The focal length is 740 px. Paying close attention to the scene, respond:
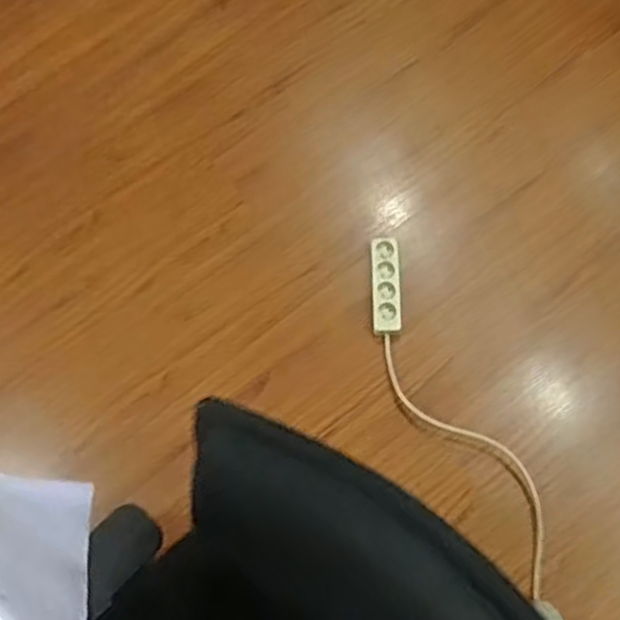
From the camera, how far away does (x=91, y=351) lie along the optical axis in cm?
161.8

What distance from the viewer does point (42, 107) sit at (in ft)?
5.997

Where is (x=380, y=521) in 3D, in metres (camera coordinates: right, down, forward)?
(0.052, 0.155, 0.532)

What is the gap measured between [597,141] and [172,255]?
118.4 centimetres

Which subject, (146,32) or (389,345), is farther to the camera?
(146,32)

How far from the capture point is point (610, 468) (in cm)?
180.7

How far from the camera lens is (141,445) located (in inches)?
61.63

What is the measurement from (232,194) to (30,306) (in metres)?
0.514

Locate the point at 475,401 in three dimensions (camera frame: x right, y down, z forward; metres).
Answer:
(0.367, 0.202, 1.604)

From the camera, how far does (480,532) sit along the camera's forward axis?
4.912ft

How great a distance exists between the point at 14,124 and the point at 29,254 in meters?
0.335

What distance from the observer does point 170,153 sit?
5.734 feet

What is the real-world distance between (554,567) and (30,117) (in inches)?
62.75

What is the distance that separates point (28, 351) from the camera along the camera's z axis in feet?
5.340

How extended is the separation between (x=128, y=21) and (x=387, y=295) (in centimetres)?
93.9

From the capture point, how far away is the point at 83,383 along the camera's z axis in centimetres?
158.7

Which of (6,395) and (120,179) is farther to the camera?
(120,179)

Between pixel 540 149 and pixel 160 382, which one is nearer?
pixel 160 382

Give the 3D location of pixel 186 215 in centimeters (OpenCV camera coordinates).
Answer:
(-27.9, -21.3, 171.1)

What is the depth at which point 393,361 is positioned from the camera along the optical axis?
1.574 m

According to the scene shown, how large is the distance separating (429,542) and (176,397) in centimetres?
111.8
